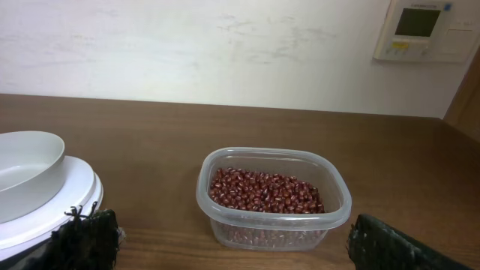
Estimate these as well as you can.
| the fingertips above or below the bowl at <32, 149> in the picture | Below. |
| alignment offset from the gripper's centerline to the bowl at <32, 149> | Left: 0.257 m, then down: 0.070 m. |
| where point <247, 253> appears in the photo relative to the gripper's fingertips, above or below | Below. |
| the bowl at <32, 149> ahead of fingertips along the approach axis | 0.191 m. |
